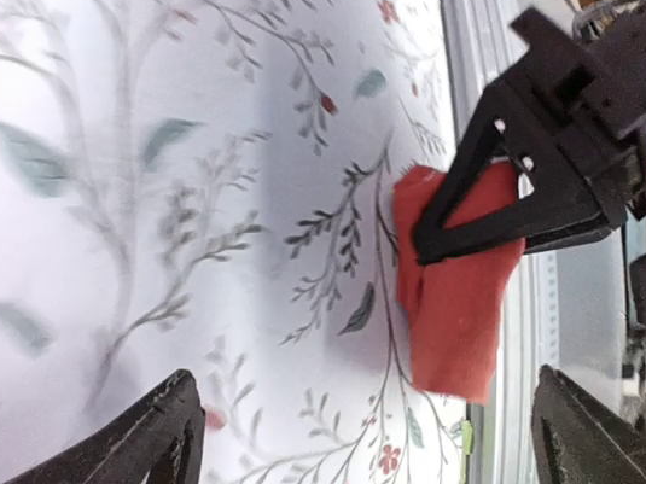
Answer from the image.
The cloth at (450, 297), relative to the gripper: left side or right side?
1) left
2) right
2

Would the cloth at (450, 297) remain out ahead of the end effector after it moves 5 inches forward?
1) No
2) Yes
1

